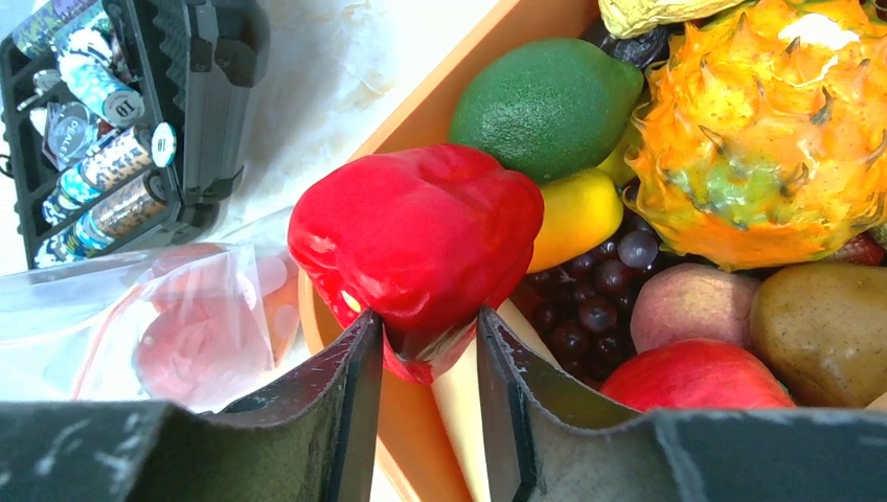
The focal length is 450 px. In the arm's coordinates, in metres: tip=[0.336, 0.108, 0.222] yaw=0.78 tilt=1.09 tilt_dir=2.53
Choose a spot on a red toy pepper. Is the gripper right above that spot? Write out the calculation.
Red toy pepper: at (416, 224)
Spot straight below the gripper: (431, 316)
Offset right in the picture ≈ 0.003 m
Offset up in the picture ≈ 0.026 m
Picture right, in the arm's axes = (cos(yaw), sin(yaw)) = (cos(0.78), sin(0.78)) = (0.711, 0.703)
Picture up, in the arm's axes = (-sin(yaw), cos(yaw)) = (-0.703, 0.711)
Move = offset right × picture right + offset up × picture up = 0.003 × (0.711, 0.703) + 0.026 × (-0.703, 0.711) = (-0.016, 0.021) m
Goal = tip + move = (0.336, 0.108) + (-0.016, 0.021) = (0.320, 0.129) m
Distance to move = √((-0.016)² + 0.021²) = 0.026 m
Lined up (within 0.02 m)? 0.026 ≥ 0.02, so no
